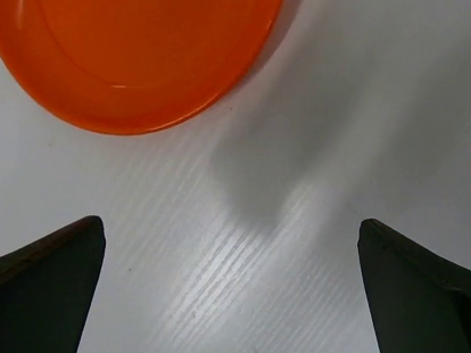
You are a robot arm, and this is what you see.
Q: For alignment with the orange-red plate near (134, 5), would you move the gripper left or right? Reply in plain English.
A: To bring the tool in line with the orange-red plate near (134, 5), nudge it left.
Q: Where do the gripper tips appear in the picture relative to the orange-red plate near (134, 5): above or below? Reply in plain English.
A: In the picture, the gripper tips are below the orange-red plate near (134, 5).
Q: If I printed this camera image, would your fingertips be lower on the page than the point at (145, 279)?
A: No.
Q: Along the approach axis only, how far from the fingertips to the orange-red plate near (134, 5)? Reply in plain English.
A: For the fingertips to be even with the orange-red plate near (134, 5), the arm must advance 10.6 cm.
